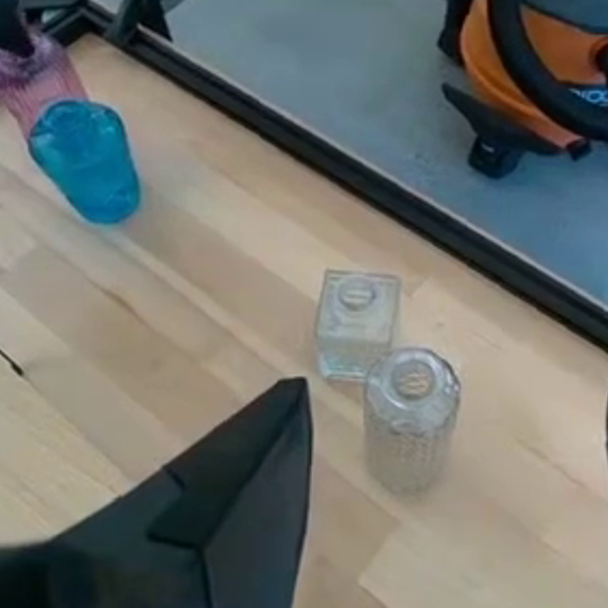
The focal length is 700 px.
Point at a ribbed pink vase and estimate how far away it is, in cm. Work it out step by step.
Pixel: (35, 81)
Edge pixels: (0, 99), (68, 56)
Size in pixels = √((68 − 0)² + (99 − 56)²) = 80 px
True size ≈ 6.1 cm
Distance = focal length × true size ÷ size in pixels = 700 × 6.1 ÷ 80 = 53.4 cm
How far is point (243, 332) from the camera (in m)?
0.531
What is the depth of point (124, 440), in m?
0.486
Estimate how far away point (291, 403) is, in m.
0.095
